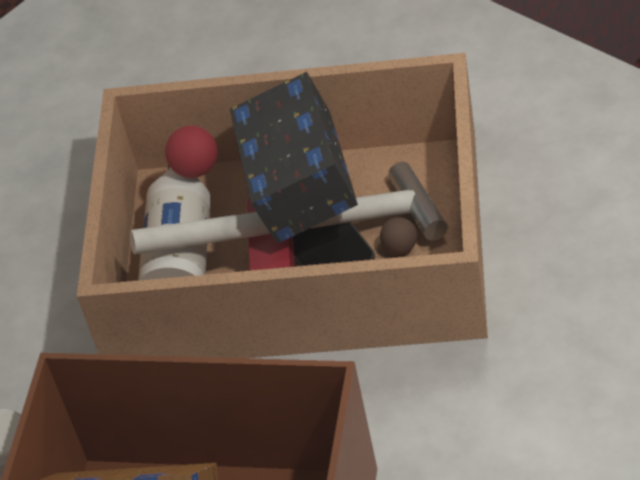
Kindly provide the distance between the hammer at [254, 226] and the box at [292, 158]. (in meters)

about 0.09m

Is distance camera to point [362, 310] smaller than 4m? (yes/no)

yes

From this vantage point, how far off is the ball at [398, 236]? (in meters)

about 1.96m

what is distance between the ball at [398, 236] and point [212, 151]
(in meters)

about 0.22m

